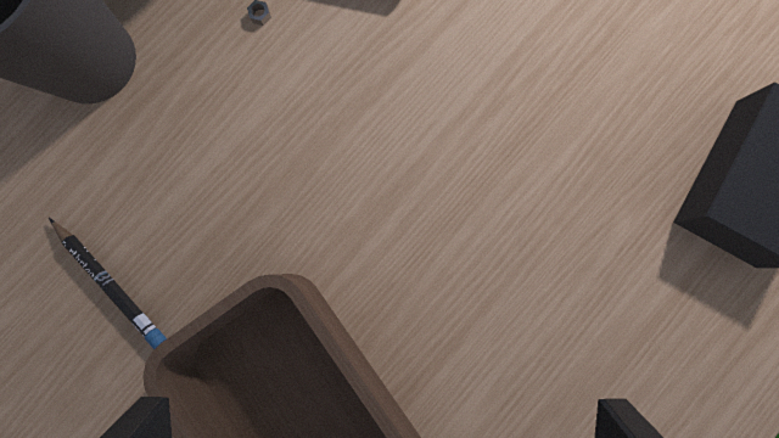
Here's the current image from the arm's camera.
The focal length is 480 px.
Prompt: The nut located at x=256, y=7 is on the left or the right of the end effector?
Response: left

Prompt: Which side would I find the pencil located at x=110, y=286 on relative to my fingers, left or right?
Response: left

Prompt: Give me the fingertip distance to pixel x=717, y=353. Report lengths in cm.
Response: 26.5 centimetres

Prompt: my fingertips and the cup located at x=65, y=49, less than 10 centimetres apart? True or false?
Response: false

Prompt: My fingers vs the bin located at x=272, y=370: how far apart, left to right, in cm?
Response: left 6.8 centimetres

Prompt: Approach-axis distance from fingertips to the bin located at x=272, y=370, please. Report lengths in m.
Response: 0.161 metres

